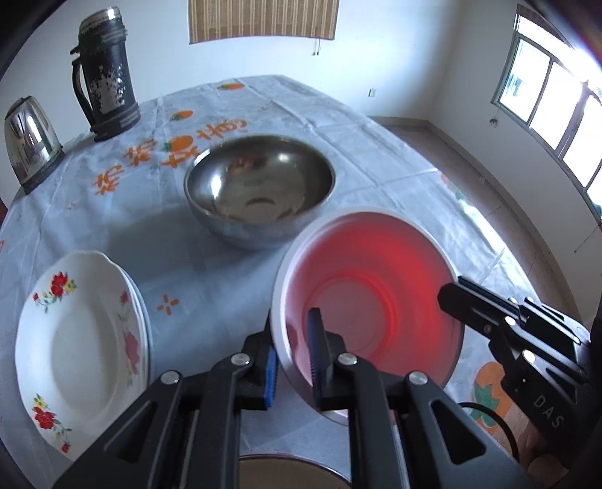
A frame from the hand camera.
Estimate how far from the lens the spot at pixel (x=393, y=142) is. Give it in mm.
It's 363 mm away.
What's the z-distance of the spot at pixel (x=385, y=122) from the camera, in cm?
Depth: 231.3 cm.
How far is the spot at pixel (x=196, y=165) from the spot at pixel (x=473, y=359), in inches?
~12.8 in
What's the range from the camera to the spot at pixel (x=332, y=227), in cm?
Roughly 12.4 cm.
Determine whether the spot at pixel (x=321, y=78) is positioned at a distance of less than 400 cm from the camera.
yep
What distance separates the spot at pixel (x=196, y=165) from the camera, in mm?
Estimated at 183 mm.
